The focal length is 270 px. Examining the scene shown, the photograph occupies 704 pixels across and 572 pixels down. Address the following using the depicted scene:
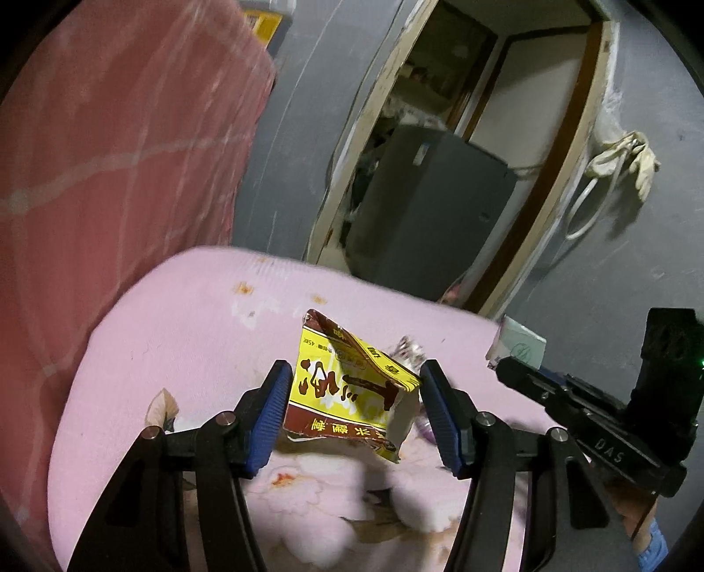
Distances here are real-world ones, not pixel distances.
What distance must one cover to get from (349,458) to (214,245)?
16.85 inches

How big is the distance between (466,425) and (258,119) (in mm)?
543

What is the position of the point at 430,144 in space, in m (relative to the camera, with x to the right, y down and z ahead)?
(0.310, -0.614, 0.938)

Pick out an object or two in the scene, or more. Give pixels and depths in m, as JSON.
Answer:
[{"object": "torn yellow-and-brown packet", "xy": [348, 386], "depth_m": 0.111}]

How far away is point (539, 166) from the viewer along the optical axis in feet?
3.086

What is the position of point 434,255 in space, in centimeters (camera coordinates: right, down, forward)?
(36.9, -18.9, 119.4)

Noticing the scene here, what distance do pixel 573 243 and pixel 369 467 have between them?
105.5 centimetres

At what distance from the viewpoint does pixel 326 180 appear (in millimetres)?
590

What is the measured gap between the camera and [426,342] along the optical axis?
0.857 ft

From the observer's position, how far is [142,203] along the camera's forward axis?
0.504ft

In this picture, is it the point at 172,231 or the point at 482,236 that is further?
the point at 482,236

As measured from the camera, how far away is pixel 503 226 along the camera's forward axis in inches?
44.72

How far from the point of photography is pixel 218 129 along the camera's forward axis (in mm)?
240

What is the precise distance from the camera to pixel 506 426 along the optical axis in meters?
0.068

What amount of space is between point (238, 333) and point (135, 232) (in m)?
0.124

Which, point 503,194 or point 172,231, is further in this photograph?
point 503,194

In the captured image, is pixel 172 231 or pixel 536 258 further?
pixel 536 258

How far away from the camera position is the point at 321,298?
0.797 ft
